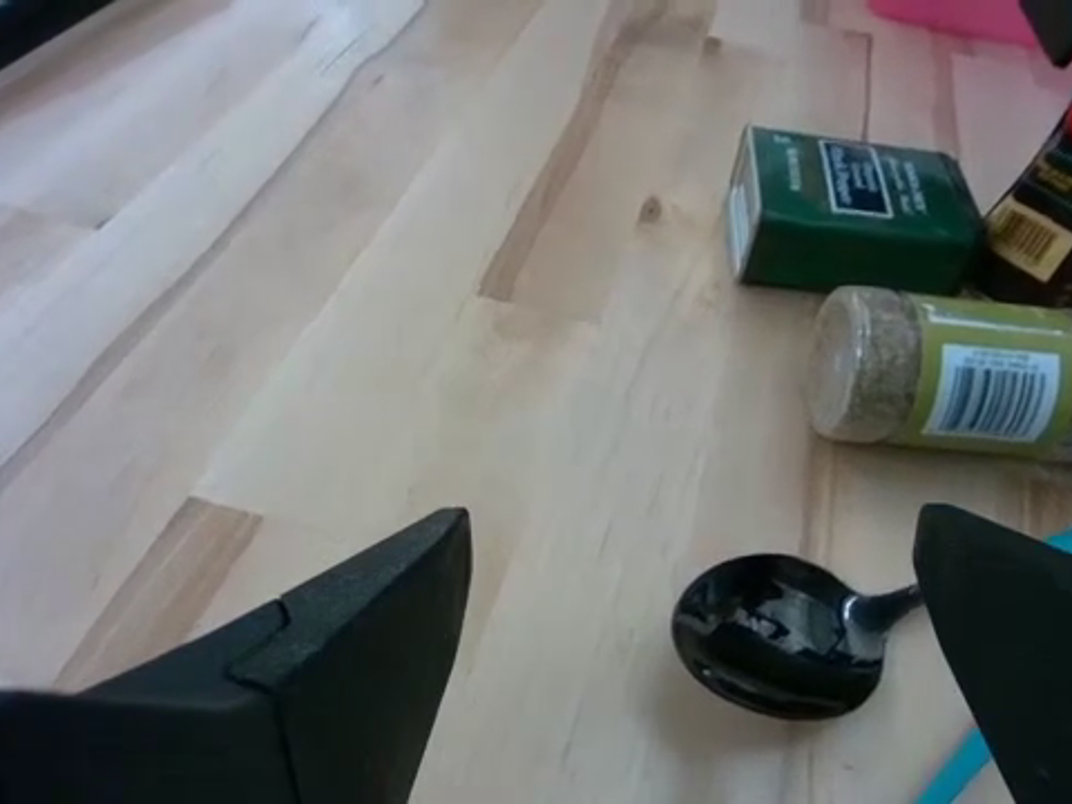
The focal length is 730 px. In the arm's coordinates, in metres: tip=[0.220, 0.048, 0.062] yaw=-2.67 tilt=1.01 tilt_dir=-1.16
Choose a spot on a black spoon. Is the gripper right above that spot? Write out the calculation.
Black spoon: pixel (780, 635)
Where the gripper would land: (642, 691)
Offset right in the picture: about 0.028 m
Offset up in the picture: about 0.006 m
Picture right, in the arm's axes = (cos(yaw), sin(yaw)) = (cos(-2.67), sin(-2.67)) = (-0.891, -0.454)
Picture up, in the arm's axes = (-sin(yaw), cos(yaw)) = (0.454, -0.891)
Move = offset right * picture right + offset up * picture up = 0.028 * (-0.891, -0.454) + 0.006 * (0.454, -0.891) = (-0.022, -0.018) m
Goal = tip + move = (0.220, 0.048) + (-0.022, -0.018) = (0.198, 0.030) m
Distance to move = sqrt((-0.022)^2 + (-0.018)^2) = 0.028 m
Lined up (within 0.02 m)? 0.028 >= 0.02, so no
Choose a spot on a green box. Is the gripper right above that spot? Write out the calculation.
Green box: pixel (849, 213)
Where the gripper would land: (642, 691)
Offset right in the picture: about 0.068 m
Offset up in the picture: about 0.149 m
Picture right, in the arm's axes = (cos(yaw), sin(yaw)) = (cos(-2.67), sin(-2.67)) = (-0.891, -0.454)
Picture up, in the arm's axes = (-sin(yaw), cos(yaw)) = (0.454, -0.891)
Move = offset right * picture right + offset up * picture up = 0.068 * (-0.891, -0.454) + 0.149 * (0.454, -0.891) = (0.007, -0.164) m
Goal = tip + move = (0.220, 0.048) + (0.007, -0.164) = (0.227, -0.116) m
Distance to move = sqrt(0.007^2 + (-0.164)^2) = 0.164 m
Lined up (within 0.02 m)? 0.164 >= 0.02, so no
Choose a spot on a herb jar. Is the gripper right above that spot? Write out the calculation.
Herb jar: pixel (1066, 387)
Where the gripper would land: (642, 691)
Offset right in the picture: about 0.113 m
Offset up in the picture: about 0.072 m
Picture right, in the arm's axes = (cos(yaw), sin(yaw)) = (cos(-2.67), sin(-2.67)) = (-0.891, -0.454)
Picture up, in the arm's axes = (-sin(yaw), cos(yaw)) = (0.454, -0.891)
Move = offset right * picture right + offset up * picture up = 0.113 * (-0.891, -0.454) + 0.072 * (0.454, -0.891) = (-0.068, -0.115) m
Goal = tip + move = (0.220, 0.048) + (-0.068, -0.115) = (0.152, -0.067) m
Distance to move = sqrt((-0.068)^2 + (-0.115)^2) = 0.134 m
Lined up (within 0.02 m)? 0.134 >= 0.02, so no
